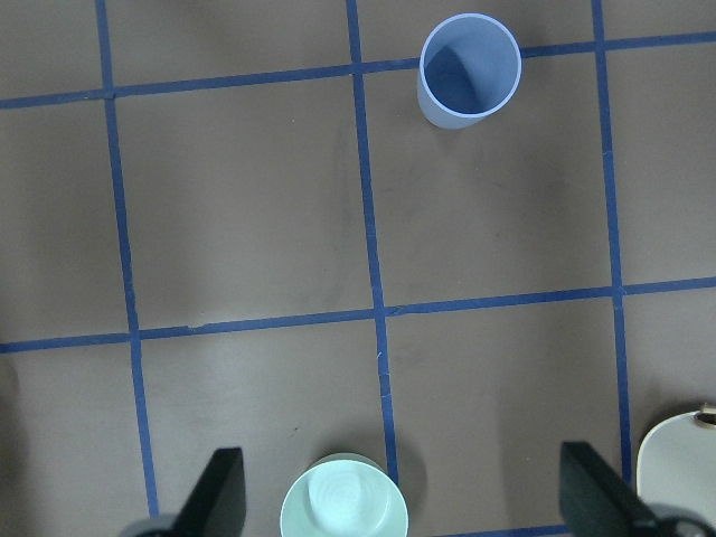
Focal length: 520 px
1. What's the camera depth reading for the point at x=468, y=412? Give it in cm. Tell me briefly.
Somewhere near 52.0 centimetres.
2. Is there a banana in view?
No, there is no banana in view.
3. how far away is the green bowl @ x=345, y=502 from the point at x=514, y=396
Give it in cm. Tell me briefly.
Straight line: 20.1 centimetres.
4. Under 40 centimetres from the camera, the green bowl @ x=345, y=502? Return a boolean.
false
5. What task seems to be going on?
The gripper may be about to pick up or move one of the cup-like items, though it isn't holding anything yet.
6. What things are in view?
A pale blue cup, a pale green cup or bowl, a partly visible white round object, a grey surface with blue grid lines, and dark gripper fingers.
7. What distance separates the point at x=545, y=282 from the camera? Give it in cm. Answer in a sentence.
It's 51.2 centimetres away.
